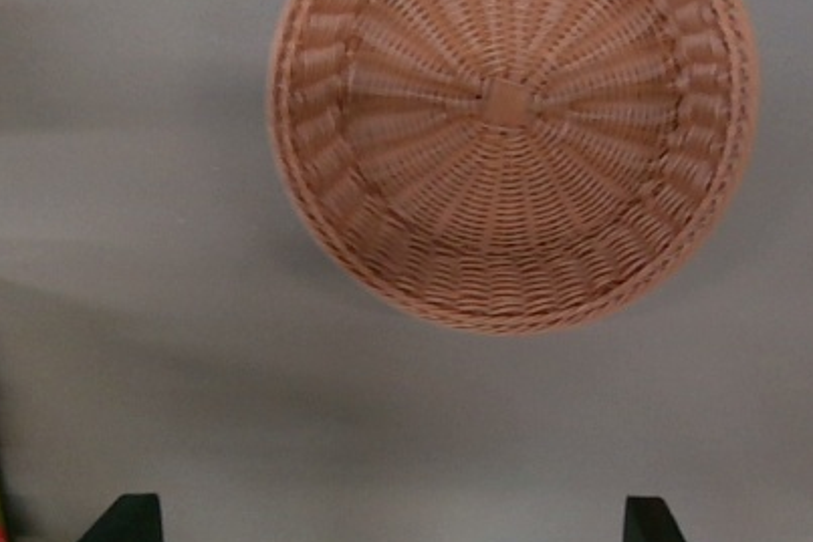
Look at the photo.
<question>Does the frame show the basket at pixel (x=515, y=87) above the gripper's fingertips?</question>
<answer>Yes.</answer>
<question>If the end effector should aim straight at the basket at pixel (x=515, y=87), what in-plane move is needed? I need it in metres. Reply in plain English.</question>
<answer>To aim the arm at the basket, jog it 0.052 m to the right and 0.104 m up.</answer>
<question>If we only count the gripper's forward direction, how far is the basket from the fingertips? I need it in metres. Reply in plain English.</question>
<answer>The along-axis distance from the fingertips to the basket works out to 0.367 m.</answer>
